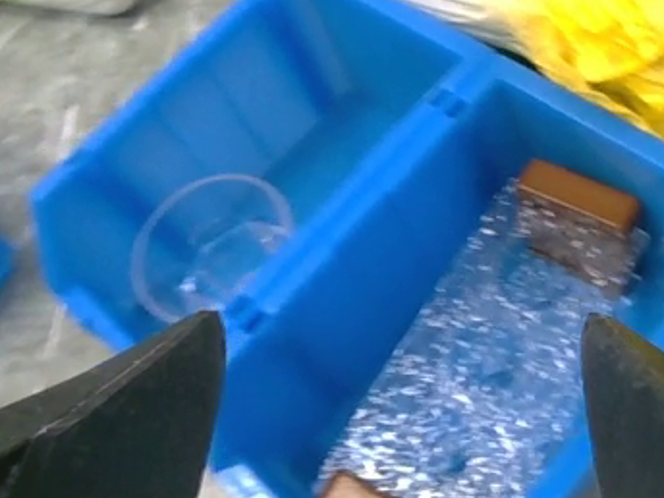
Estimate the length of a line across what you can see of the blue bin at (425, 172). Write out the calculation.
True size ≈ 23.6 cm
Edge pixels: (214, 468), (546, 82)
Apparent size = √((546 - 214)² + (468 - 82)²) = 509 px
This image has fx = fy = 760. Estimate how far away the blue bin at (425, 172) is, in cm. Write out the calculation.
Distance = focal length · true size / apparent size = 760 · 23.6 / 509 = 35.2 cm
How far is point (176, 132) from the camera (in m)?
0.430
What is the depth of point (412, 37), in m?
0.391
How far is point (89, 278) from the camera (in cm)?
43.6
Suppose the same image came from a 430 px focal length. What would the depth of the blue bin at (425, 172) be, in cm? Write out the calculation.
Distance = focal length · true size / apparent size = 430 · 23.6 / 509 = 19.9 cm
